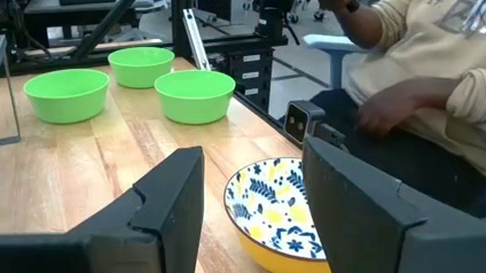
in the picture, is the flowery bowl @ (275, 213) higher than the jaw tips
No.
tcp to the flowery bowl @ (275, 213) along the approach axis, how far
About 18.0 centimetres.
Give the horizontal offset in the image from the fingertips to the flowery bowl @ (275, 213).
I'd say 4.4 centimetres right.
